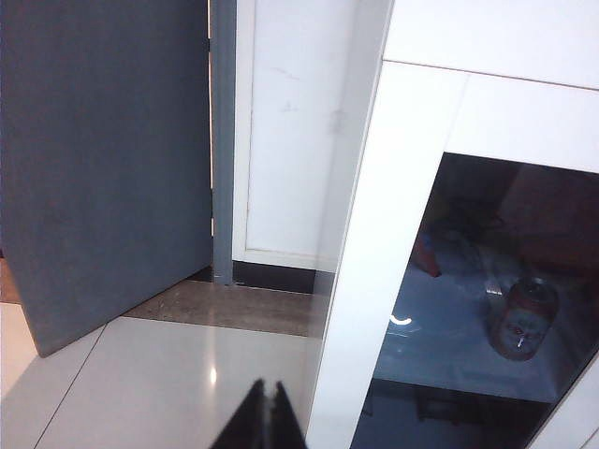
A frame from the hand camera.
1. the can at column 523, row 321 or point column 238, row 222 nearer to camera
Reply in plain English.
Looks like the can at column 523, row 321.
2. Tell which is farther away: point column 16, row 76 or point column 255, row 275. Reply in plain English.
It's point column 255, row 275.
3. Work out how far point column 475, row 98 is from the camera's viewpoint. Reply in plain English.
38.2 cm or so.
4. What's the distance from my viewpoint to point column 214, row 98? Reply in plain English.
That's 117.3 cm.
